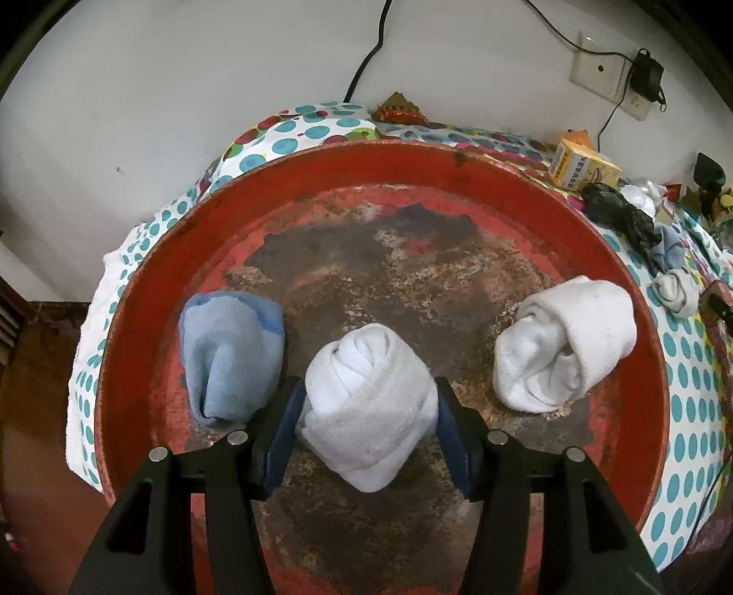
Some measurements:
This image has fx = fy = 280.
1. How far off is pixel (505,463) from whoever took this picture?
6.1 cm
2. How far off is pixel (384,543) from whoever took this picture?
9.5 cm
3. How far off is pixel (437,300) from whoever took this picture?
16.0 cm
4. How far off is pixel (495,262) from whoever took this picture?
17.5 cm
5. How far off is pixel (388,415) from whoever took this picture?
8.8 cm
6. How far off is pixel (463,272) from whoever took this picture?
17.1 cm
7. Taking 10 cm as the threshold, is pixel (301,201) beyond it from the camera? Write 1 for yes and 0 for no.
1
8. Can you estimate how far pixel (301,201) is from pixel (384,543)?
22.9 cm
